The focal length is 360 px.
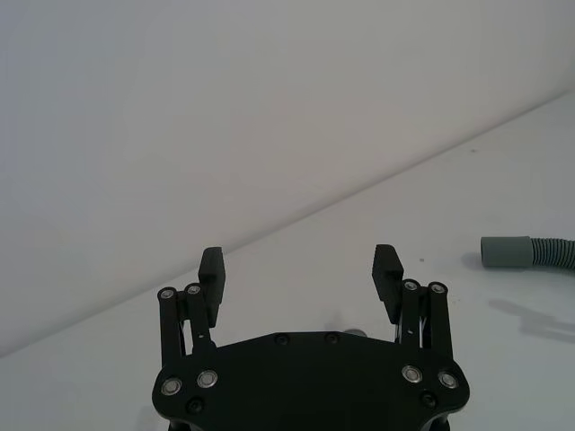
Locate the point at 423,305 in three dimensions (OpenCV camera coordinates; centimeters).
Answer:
(5.5, 3.6, 14.2)

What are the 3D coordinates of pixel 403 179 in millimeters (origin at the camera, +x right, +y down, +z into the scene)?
(167, -54, 503)

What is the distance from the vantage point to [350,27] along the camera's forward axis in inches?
15.83

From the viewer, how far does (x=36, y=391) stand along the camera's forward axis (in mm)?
306

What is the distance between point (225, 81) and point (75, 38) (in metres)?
0.13

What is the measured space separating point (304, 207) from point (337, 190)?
0.185 ft

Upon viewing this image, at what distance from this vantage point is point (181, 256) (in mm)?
420

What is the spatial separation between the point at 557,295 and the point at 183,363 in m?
0.33

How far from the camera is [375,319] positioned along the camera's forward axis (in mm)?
312

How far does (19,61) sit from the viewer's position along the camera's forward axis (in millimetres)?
277

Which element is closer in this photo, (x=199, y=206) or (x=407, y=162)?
(x=199, y=206)

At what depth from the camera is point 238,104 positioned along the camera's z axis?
377 mm

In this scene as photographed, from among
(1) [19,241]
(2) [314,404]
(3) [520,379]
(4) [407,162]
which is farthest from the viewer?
(4) [407,162]

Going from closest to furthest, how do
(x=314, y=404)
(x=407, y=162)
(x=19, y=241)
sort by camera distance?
(x=314, y=404)
(x=19, y=241)
(x=407, y=162)

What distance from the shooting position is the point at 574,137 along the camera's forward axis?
21.18 inches

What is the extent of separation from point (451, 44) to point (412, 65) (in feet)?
0.29

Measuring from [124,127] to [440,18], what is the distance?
1.432ft

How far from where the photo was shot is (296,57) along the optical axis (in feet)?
1.27

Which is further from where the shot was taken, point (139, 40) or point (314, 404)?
point (139, 40)

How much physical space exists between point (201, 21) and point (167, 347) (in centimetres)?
30.7

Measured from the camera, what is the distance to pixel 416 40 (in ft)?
1.54

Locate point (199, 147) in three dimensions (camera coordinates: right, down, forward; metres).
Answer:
(-0.092, -0.074, 0.376)

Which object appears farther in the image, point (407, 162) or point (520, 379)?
point (407, 162)
